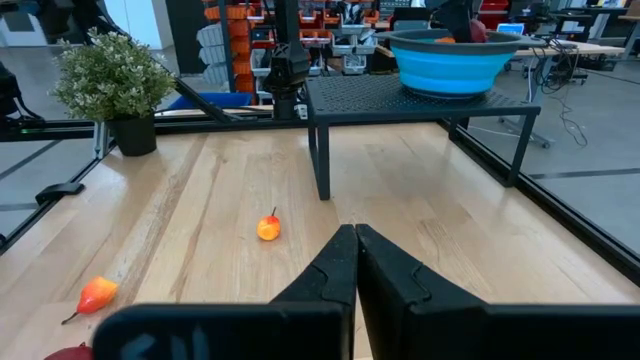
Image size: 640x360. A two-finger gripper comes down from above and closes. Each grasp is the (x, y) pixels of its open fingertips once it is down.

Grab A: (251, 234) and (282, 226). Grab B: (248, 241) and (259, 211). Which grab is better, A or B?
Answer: A

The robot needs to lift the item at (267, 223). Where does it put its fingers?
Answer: [[249, 234], [287, 229]]

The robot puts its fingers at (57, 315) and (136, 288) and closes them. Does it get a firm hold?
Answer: Yes

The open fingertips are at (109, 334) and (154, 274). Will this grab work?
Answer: No

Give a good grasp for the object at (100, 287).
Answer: [[63, 320], [130, 285]]

